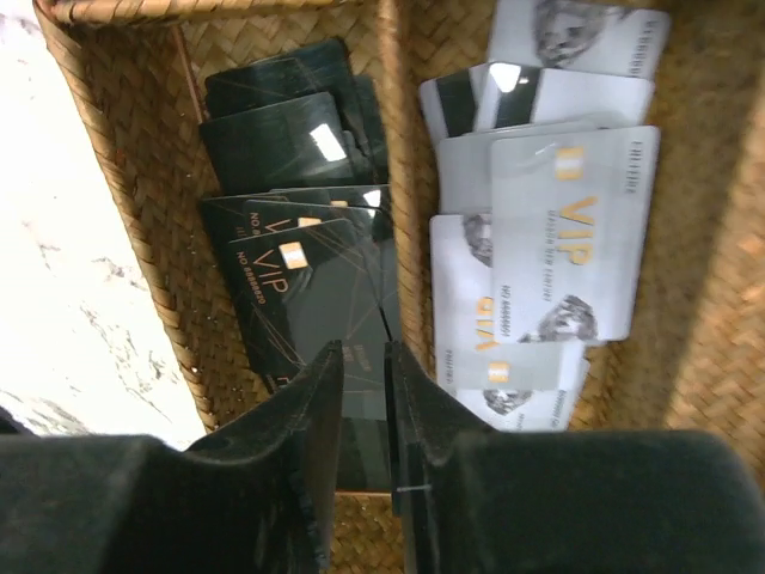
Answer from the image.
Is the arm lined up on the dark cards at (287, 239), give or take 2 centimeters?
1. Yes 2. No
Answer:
2. No
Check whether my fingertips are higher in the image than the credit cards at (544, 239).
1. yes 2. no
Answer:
2. no
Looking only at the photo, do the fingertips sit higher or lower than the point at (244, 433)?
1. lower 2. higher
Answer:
2. higher
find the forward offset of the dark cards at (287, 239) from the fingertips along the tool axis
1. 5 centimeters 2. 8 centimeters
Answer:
1. 5 centimeters
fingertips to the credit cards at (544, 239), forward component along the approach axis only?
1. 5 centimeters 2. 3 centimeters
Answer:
1. 5 centimeters
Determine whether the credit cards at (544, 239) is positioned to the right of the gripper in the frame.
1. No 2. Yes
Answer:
2. Yes
